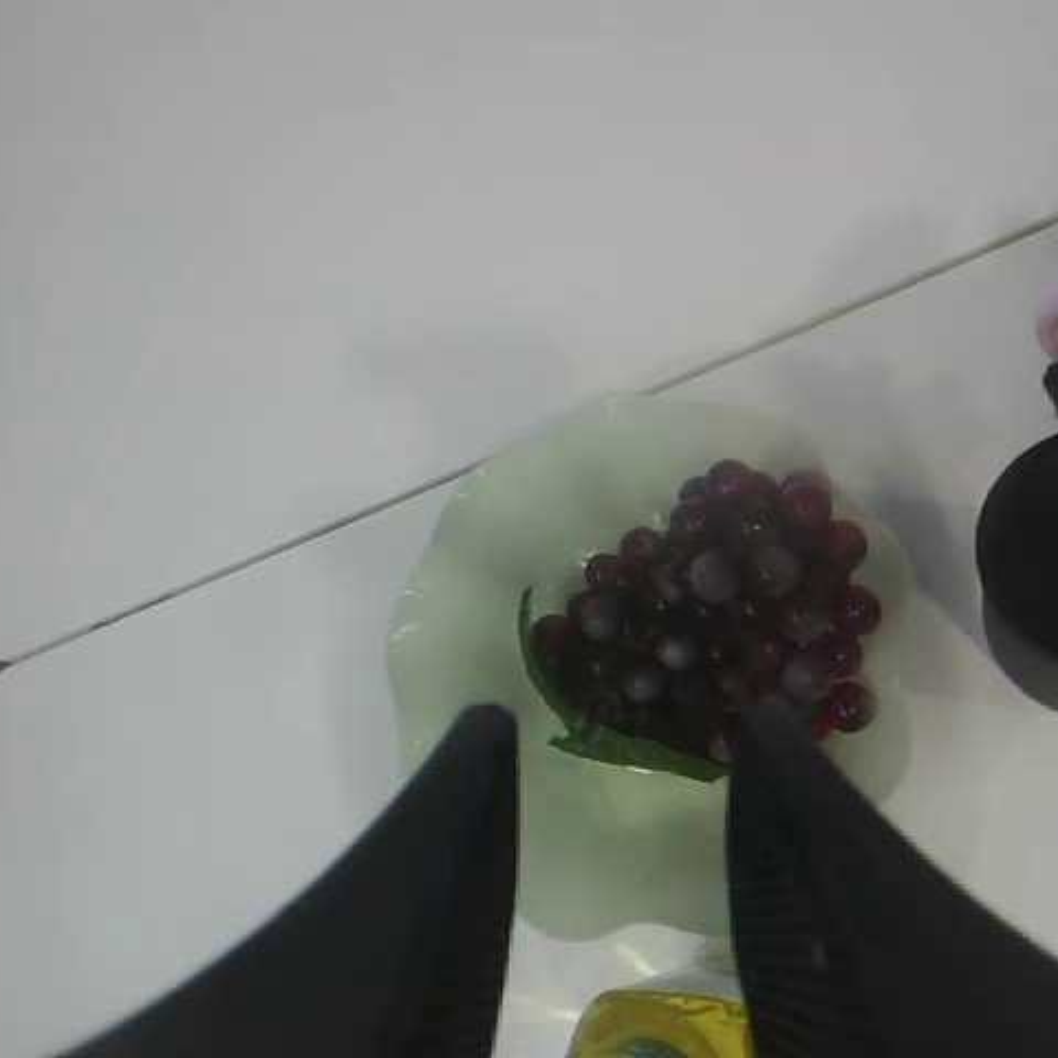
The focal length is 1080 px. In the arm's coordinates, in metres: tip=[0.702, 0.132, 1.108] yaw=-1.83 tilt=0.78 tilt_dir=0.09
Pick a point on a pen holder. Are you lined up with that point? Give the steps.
Pen holder: pixel (1043, 563)
Where the gripper would land if lowered vertically: (885, 864)
Gap right in the image ≈ 0.066 m
Gap up in the image ≈ 0.094 m
Image right, in the arm's axes = (cos(yaw), sin(yaw)) = (cos(-1.83), sin(-1.83)) = (-0.256, -0.967)
Image up, in the arm's axes = (-sin(yaw), cos(yaw)) = (0.967, -0.256)
Move = gap right * image right + gap up * image up = 0.066 * (-0.256, -0.967) + 0.094 * (0.967, -0.256) = (0.074, -0.088) m
Goal = tip + move = (0.702, 0.132) + (0.074, -0.088) = (0.776, 0.044) m
Distance to move = sqrt(0.074^2 + (-0.088)^2) = 0.115 m
Lined up (within 0.02 m)? 0.115 >= 0.02, so no
